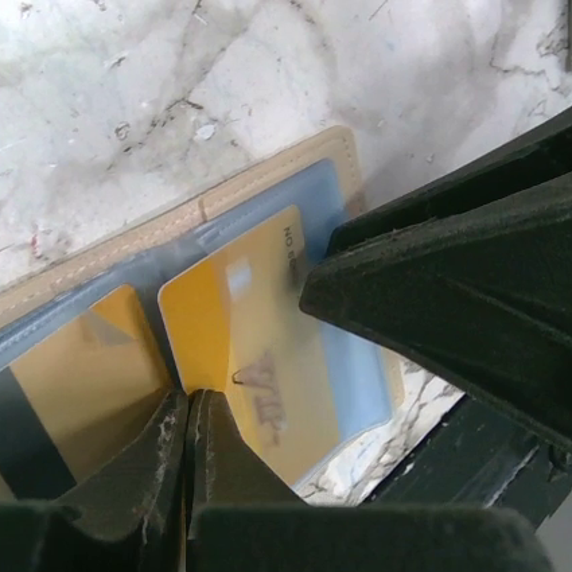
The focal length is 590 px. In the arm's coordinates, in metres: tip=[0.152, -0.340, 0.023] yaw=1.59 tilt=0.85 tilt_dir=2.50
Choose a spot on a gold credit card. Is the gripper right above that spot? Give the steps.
Gold credit card: pixel (245, 339)
Going straight down, the gripper lands at: (172, 390)
Gap right in the picture ≈ 0.021 m
Gap up in the picture ≈ 0.013 m
Picture right, in the arm's axes = (cos(yaw), sin(yaw)) = (cos(1.59), sin(1.59)) = (-0.019, 1.000)
Picture up, in the arm's axes = (-sin(yaw), cos(yaw)) = (-1.000, -0.019)
Move = gap right × picture right + gap up × picture up = 0.021 × (-0.019, 1.000) + 0.013 × (-1.000, -0.019) = (-0.013, 0.021) m
Goal = tip + move = (0.152, -0.340) + (-0.013, 0.021) = (0.139, -0.319) m
Distance to move = √((-0.013)² + 0.021²) = 0.025 m
Lined up (within 0.02 m)? 0.025 ≥ 0.02, so no
